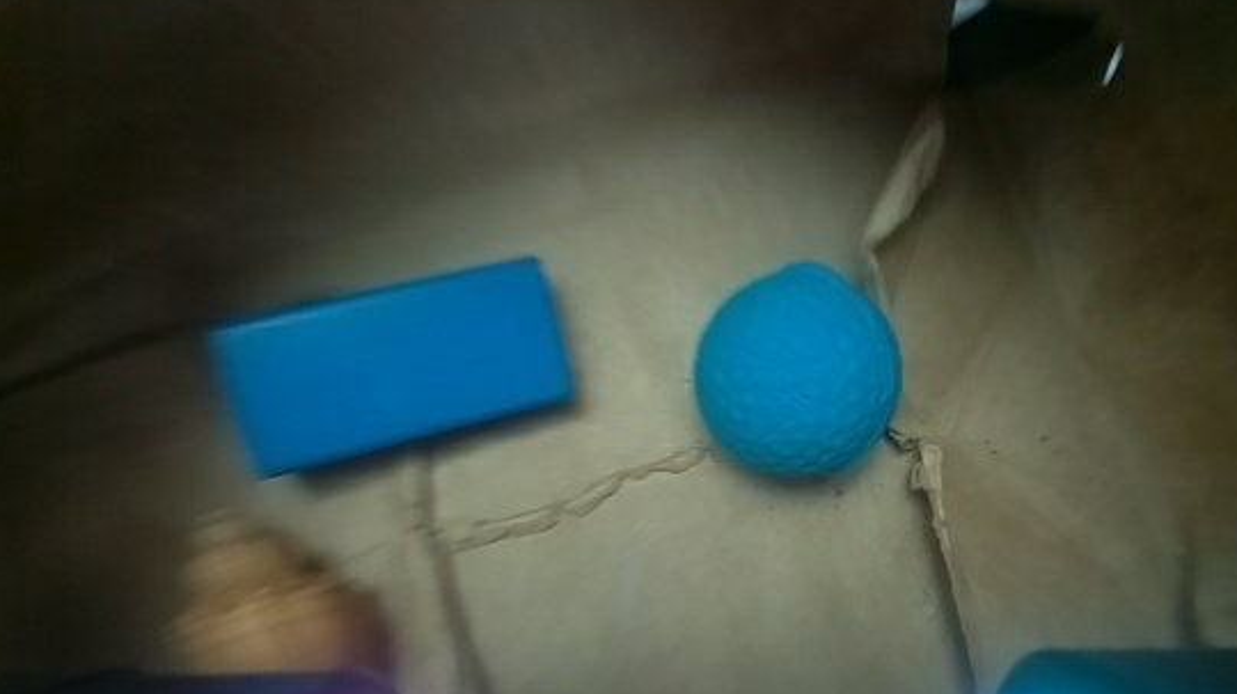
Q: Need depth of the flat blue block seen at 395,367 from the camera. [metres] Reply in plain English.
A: The z-distance from the camera to the flat blue block seen at 395,367 is 0.144 metres.
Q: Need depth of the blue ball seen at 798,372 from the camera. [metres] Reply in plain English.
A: The z-distance from the camera to the blue ball seen at 798,372 is 0.136 metres.
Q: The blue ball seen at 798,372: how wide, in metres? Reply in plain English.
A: For the blue ball seen at 798,372, the width is 0.039 metres.
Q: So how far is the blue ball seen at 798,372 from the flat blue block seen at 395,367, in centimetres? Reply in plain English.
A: The real-world distance between the blue ball seen at 798,372 and the flat blue block seen at 395,367 is approximately 7.6 centimetres.
